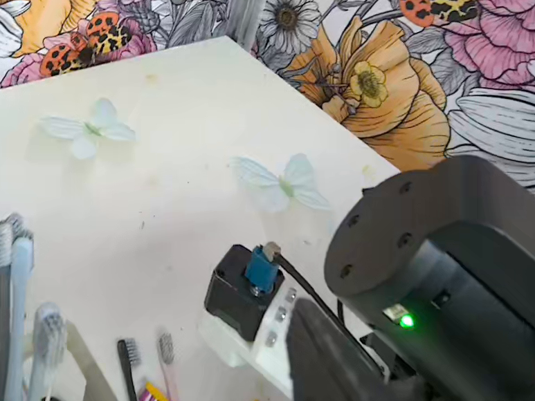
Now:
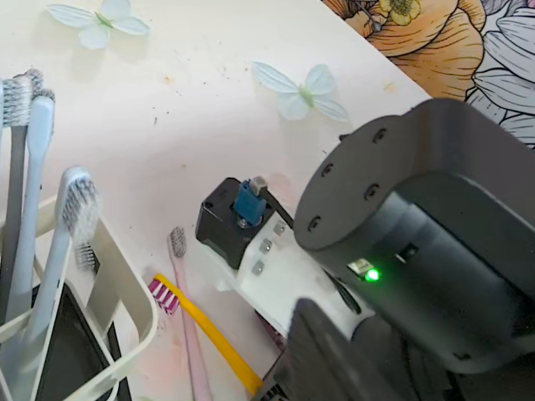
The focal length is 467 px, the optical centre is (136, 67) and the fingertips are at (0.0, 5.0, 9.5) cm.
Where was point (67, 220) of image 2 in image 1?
[41, 352]
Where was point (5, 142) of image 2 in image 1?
out of view
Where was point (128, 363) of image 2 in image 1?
out of view
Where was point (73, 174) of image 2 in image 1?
[44, 311]
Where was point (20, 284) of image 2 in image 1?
out of view
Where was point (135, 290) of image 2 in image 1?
out of view
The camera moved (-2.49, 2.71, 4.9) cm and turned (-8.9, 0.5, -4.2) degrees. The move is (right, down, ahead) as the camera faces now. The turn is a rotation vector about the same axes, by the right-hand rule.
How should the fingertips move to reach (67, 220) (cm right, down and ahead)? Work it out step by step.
Match in image 1: (41, 352)
Lens distortion: small
Without the rotation = (41, 352) rotated by (8.9, -0.5, 4.2) degrees = (27, 254)
Parallax in x = 27 - 67 = -40 px
Pixels from centre = 27 - 136 = -109 px
Depth = (focal length · move right - pixels from centre · move ahead) / parallax = (467 · (-2.49) - (-109) · 4.9) / (-40) = (-1162.83 - (-534.1)) / (-40) = -628.73 / (-40) = 15.7 cm
Right of the camera ≈ -2.3 cm
Down from the camera ≈ 4.8 cm
Offset = (right, down, depth) - fingertips = (-2.3, 4.8, 15.7) - (0.0, 5.0, 9.5) = (-2.3, -0.2, 6.2) cm
Would the fingertips close on that exact spot? no
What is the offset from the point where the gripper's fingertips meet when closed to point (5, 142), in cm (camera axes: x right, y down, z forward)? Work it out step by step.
Match in image 1: out of view, so can't triangulate
Depth by eye ≈ 20.5 cm
Right of the camera ≈ -5.8 cm
Down from the camera ≈ 3.1 cm
Offset = (right, down, depth) - fingertips = (-5.8, 3.1, 20.5) - (0.0, 5.0, 9.5) = (-5.8, -1.9, 11.0) cm
Would the fingertips close on that exact spot? no
